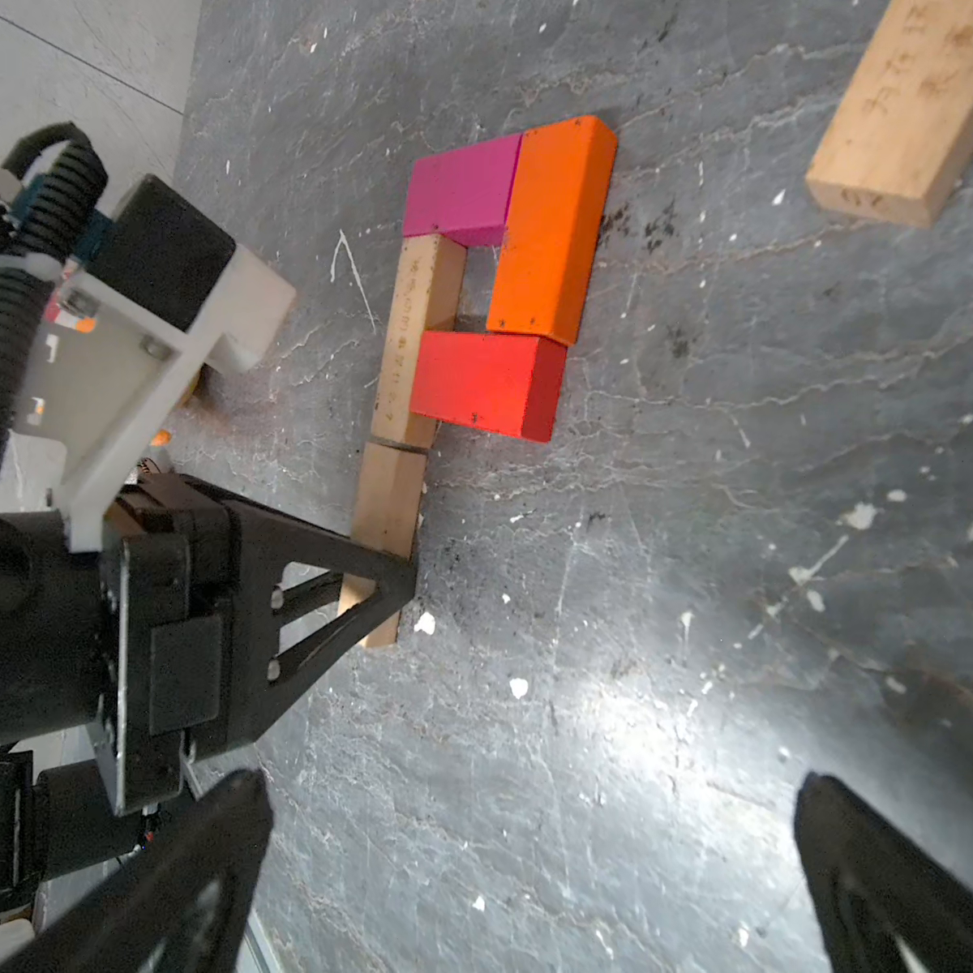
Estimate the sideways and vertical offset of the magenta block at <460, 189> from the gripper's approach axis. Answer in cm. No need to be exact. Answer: left 3 and up 9
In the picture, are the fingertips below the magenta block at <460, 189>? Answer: yes
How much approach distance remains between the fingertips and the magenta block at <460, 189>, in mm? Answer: 162
